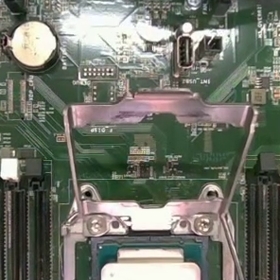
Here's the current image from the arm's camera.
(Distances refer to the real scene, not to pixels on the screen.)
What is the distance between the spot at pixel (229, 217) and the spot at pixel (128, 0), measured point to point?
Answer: approximately 10.9 cm
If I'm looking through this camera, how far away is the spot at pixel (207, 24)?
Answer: approximately 17.5 cm
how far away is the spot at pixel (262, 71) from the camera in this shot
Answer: approximately 17.5 cm
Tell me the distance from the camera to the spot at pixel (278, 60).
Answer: approximately 17.6 cm
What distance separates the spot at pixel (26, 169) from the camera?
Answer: approximately 15.2 cm
